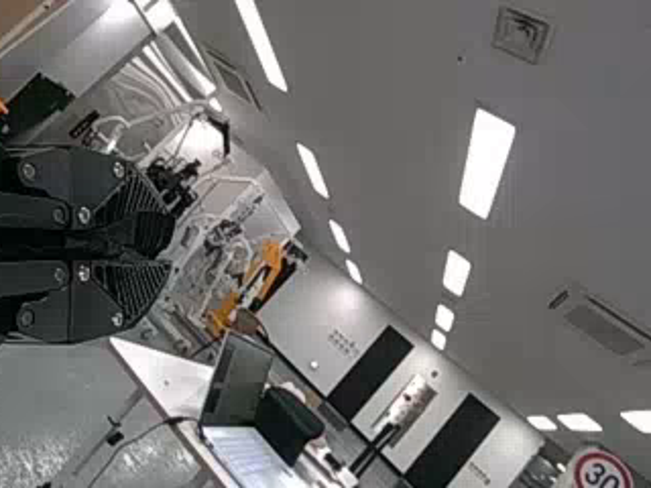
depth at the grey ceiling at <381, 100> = 139.7 inches.
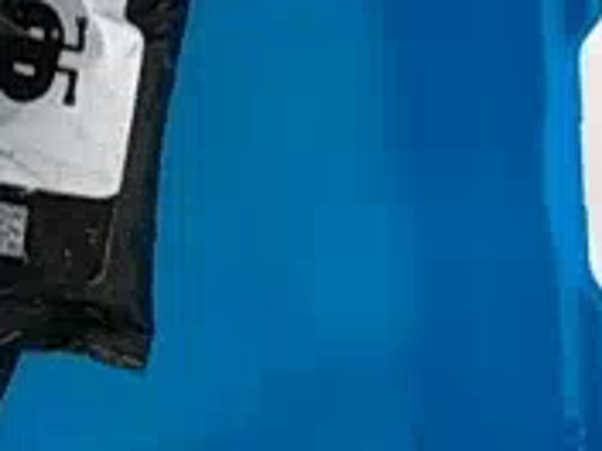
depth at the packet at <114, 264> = 7.9 inches.
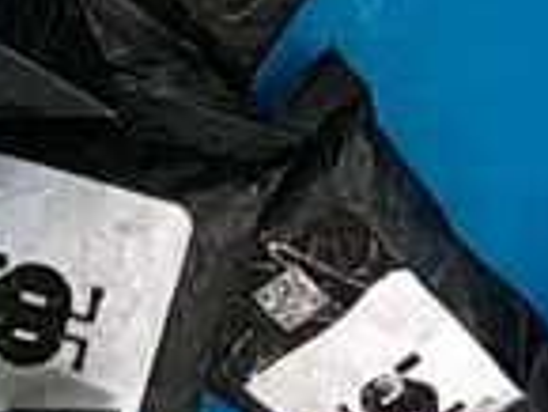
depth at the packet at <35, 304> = 6.6 inches.
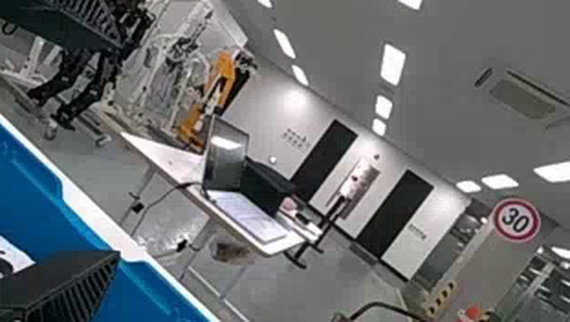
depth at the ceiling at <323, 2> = 189.1 inches.
